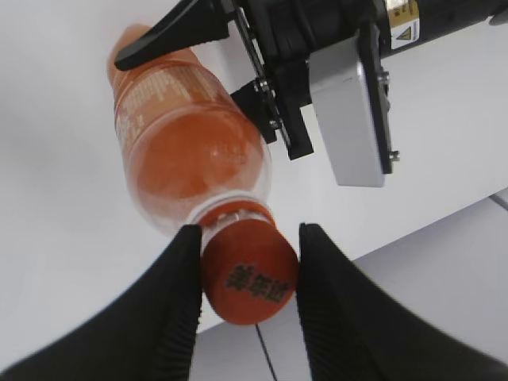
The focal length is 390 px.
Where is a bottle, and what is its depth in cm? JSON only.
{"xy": [190, 151], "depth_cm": 15.3}
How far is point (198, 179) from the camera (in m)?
0.15
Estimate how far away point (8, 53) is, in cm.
28.0
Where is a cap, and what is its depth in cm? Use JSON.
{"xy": [251, 274], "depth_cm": 10.8}
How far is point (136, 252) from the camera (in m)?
0.41
